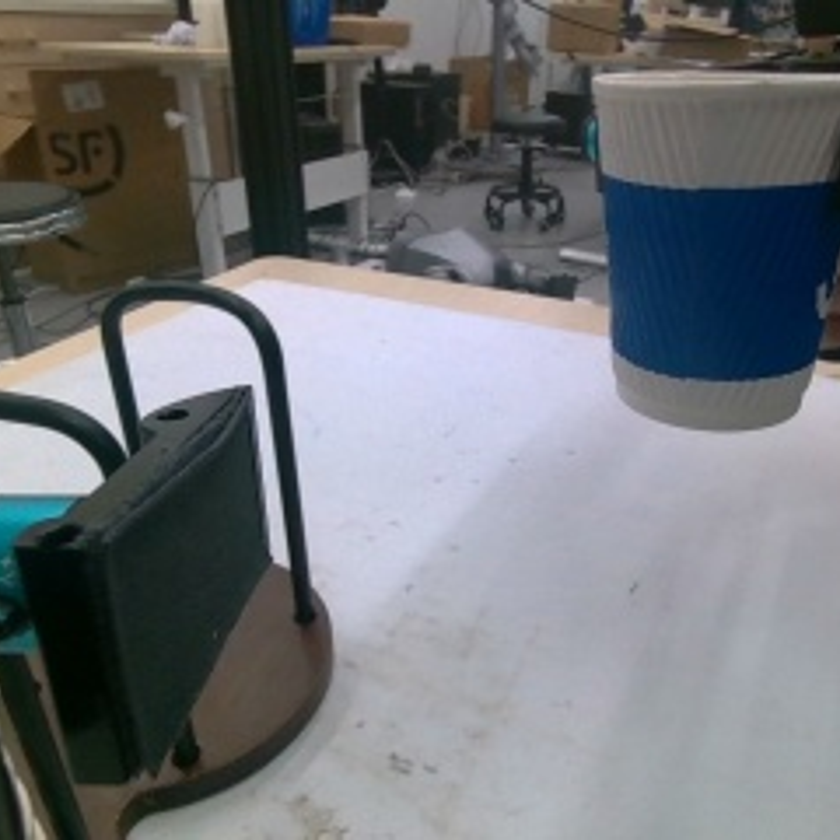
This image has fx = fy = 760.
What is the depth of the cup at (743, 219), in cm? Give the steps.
True span ≈ 9.1 cm
Edges: (743, 75), (743, 428)
Span in pixels = 428 − 75 = 353 px
Depth = focal length × true span / span in pixels = 760 × 9.1 / 353 = 19.6 cm
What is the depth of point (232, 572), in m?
0.088
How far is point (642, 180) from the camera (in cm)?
18.7
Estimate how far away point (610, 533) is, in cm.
35.1
